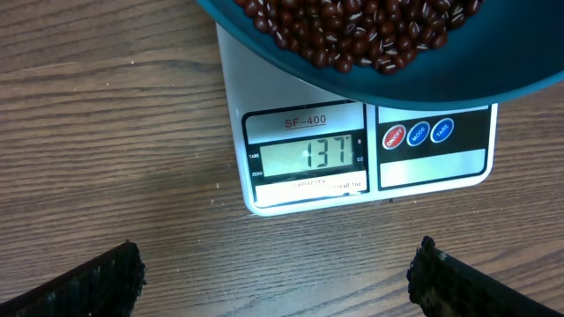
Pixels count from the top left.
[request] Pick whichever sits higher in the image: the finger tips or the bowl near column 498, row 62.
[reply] the bowl near column 498, row 62
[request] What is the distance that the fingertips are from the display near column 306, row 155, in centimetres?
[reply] 7.7
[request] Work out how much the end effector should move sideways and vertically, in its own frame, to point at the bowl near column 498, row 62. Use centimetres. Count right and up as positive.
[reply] 7.9, 5.9
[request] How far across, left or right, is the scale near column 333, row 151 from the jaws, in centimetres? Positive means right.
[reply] 3.0
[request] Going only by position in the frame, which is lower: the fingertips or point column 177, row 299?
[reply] point column 177, row 299
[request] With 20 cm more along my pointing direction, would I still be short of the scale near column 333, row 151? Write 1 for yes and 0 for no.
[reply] 0
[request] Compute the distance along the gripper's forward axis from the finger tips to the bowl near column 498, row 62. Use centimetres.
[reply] 3.7
